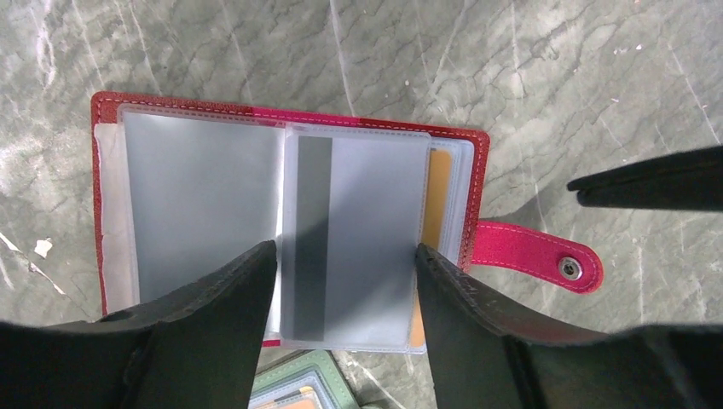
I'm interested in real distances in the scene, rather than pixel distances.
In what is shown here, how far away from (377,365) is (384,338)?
0.116ft

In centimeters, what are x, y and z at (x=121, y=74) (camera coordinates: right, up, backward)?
(-9.3, 5.1, -14.1)

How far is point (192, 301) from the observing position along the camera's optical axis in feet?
0.280

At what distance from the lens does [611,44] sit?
163mm

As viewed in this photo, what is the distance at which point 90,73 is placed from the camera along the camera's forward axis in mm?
140

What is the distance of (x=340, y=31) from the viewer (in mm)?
148

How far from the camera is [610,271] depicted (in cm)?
18.8

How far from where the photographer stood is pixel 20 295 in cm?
15.4

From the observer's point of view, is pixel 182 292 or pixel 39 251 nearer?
pixel 182 292

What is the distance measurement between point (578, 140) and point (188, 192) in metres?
0.170

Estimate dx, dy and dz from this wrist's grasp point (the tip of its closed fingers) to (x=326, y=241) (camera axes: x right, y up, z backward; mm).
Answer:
(-7, 4, 3)

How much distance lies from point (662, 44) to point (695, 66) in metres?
0.020

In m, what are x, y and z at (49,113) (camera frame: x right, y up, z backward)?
(-0.121, 0.036, -0.141)

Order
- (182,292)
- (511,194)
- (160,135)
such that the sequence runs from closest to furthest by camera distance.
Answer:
(182,292) → (160,135) → (511,194)

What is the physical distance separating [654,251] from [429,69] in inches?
5.95

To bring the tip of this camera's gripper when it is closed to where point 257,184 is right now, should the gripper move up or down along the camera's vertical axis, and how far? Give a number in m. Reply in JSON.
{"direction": "up", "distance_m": 0.026}

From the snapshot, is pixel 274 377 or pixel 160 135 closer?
pixel 160 135

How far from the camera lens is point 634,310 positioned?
0.195 m

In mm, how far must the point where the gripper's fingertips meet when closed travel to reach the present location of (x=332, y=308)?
26

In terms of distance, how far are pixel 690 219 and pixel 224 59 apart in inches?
9.30

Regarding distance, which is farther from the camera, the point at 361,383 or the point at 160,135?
the point at 361,383

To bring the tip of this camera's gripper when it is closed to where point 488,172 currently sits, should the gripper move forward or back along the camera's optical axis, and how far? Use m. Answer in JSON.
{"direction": "forward", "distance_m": 0.019}

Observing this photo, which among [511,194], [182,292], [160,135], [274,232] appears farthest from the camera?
[511,194]

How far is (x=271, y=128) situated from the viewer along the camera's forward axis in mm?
140

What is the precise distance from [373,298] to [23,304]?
14.9 centimetres

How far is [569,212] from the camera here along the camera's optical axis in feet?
0.582

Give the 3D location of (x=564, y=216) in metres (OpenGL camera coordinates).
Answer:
(0.099, -0.004, -0.178)
